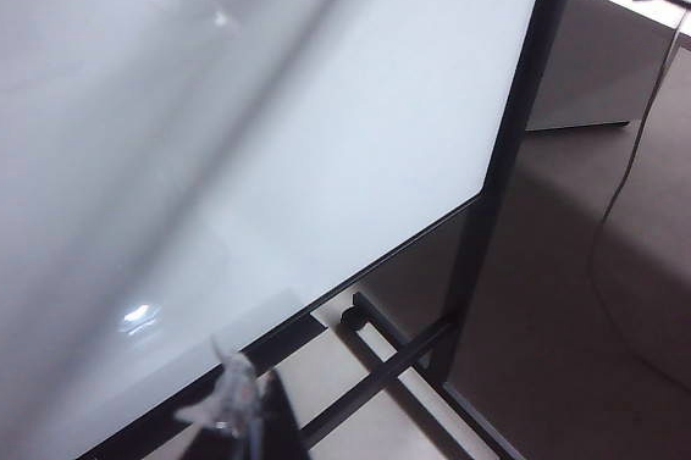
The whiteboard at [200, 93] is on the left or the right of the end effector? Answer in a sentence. Relative to the gripper, the whiteboard at [200, 93] is on the left.
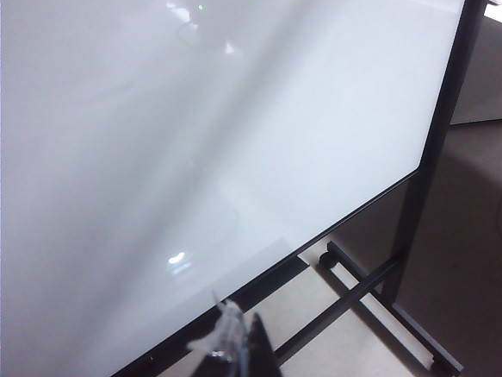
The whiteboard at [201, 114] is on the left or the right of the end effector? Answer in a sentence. Relative to the gripper, the whiteboard at [201, 114] is on the left.
